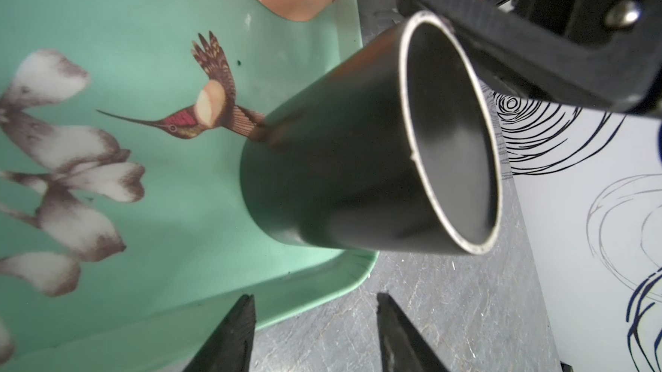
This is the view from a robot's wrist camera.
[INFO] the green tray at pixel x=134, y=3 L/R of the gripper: left
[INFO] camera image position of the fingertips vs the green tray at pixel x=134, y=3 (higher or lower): lower
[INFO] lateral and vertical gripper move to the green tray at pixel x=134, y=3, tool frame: 3 in left; 4 in up
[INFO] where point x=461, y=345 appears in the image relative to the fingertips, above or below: below
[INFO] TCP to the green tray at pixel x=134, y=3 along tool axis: 3 in
